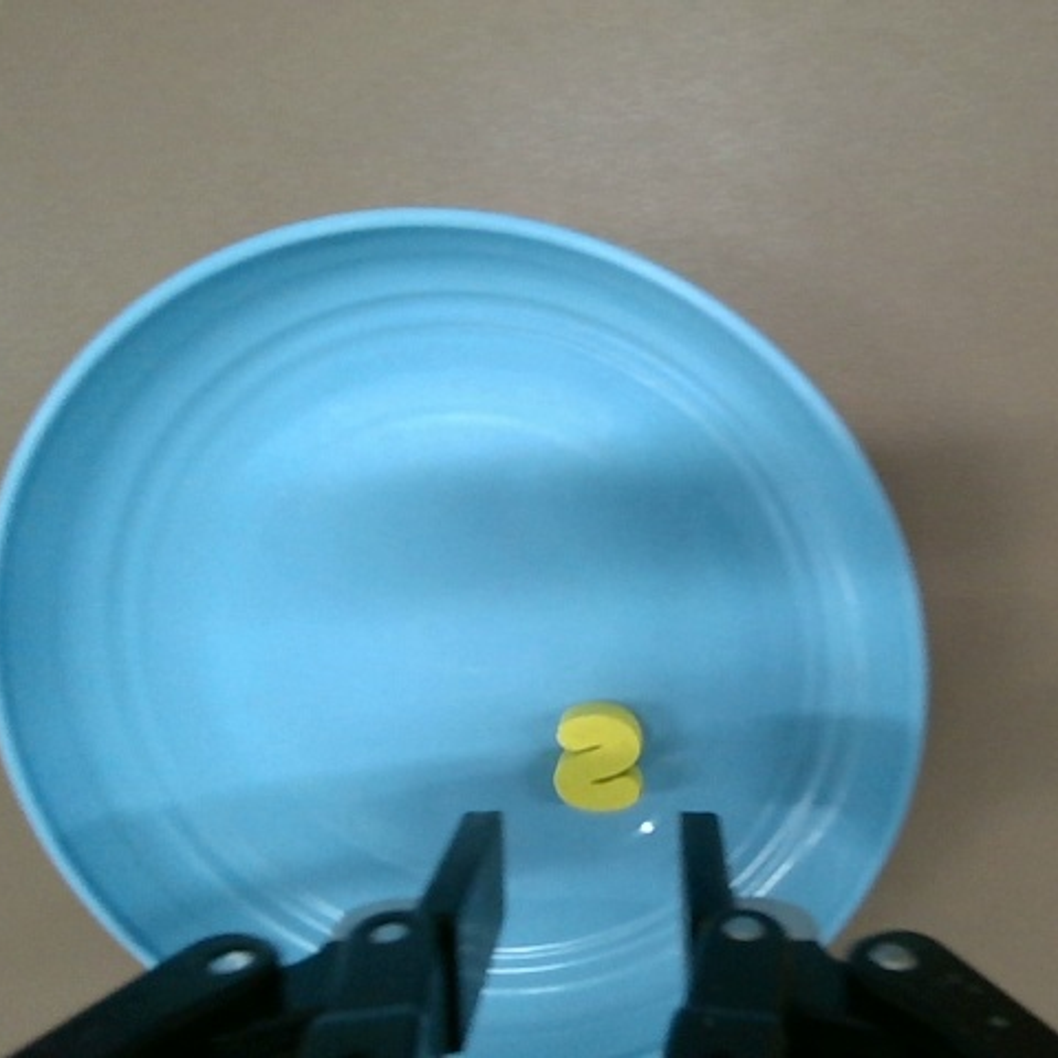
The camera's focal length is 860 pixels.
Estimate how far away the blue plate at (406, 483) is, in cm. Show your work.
Actual span ≈ 19.1 cm
Edges: (2, 493), (917, 757)
Span in pixels = sqrt((917 - 2)^2 + (757 - 493)^2) = 952 px
Depth = focal length * actual span / span in pixels = 860 * 19.1 / 952 = 17.3 cm
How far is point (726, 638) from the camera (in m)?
0.190
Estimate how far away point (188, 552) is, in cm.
18.9
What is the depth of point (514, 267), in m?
0.163
